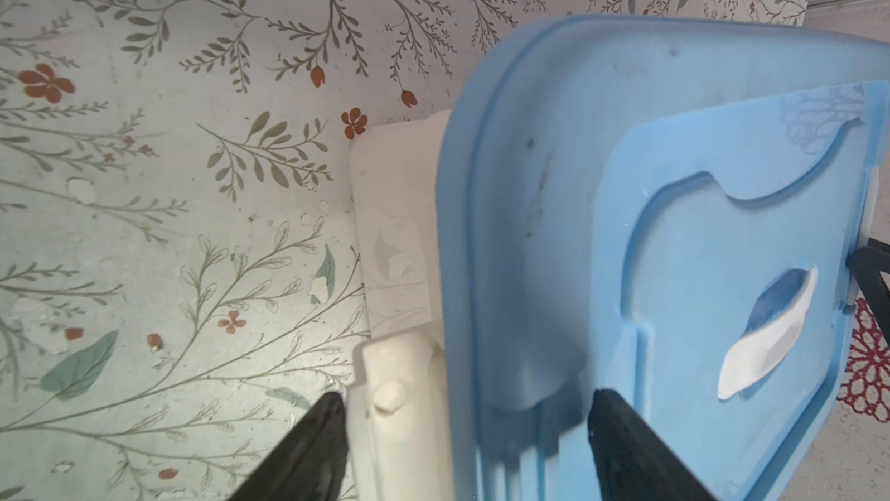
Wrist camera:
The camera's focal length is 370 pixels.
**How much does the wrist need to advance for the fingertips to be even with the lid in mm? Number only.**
25

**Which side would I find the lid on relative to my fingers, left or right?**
right

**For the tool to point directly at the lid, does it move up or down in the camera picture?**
up

